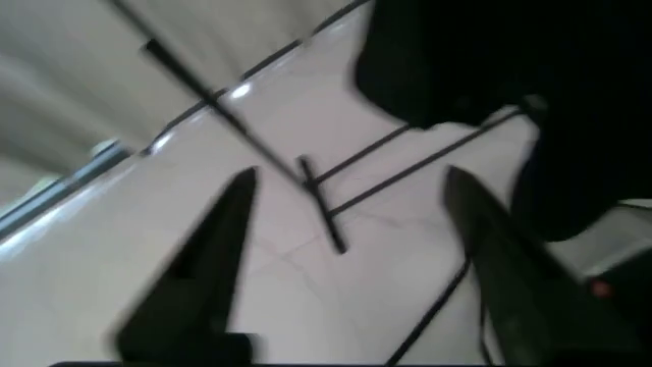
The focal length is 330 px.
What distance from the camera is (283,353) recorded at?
971 mm

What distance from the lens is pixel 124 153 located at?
1602mm

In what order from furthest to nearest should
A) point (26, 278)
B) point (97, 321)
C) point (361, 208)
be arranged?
1. point (26, 278)
2. point (97, 321)
3. point (361, 208)

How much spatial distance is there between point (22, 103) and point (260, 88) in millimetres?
912

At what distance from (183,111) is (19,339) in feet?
3.915

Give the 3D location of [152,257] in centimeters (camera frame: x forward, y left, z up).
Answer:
(132.2, 68.4, -28.6)

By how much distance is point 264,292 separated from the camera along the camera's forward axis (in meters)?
1.075

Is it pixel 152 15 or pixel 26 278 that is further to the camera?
pixel 26 278

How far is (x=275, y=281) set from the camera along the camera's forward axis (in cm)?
107.5

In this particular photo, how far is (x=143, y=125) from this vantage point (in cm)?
150.7

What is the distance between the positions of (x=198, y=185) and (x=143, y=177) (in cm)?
34.8

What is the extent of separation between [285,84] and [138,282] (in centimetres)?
101.2

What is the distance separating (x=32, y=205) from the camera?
64.92 inches

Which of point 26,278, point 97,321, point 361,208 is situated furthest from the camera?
point 26,278

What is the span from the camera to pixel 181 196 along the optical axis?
140.6 cm

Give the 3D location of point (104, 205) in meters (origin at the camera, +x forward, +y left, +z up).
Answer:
(1.565, 1.042, -0.092)

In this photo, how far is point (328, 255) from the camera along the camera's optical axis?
104.8cm

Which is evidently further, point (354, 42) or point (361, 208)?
point (354, 42)

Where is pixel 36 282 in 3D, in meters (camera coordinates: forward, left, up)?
(1.515, 1.328, -0.448)

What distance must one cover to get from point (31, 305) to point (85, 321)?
39.3 centimetres

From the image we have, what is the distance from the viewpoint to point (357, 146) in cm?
118.8

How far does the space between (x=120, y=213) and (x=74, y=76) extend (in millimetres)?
601
